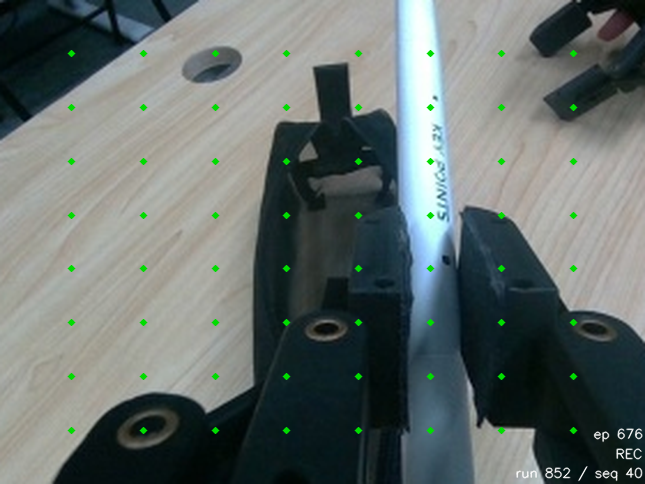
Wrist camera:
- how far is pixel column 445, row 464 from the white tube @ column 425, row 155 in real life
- About 0.069 m
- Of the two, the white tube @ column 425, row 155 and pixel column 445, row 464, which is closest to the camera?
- Pixel column 445, row 464
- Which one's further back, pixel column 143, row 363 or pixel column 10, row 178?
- Pixel column 10, row 178
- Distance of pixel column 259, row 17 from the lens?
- About 0.458 m
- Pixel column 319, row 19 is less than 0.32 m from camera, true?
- No
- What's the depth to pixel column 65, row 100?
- About 0.423 m
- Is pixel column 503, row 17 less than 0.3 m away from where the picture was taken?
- No
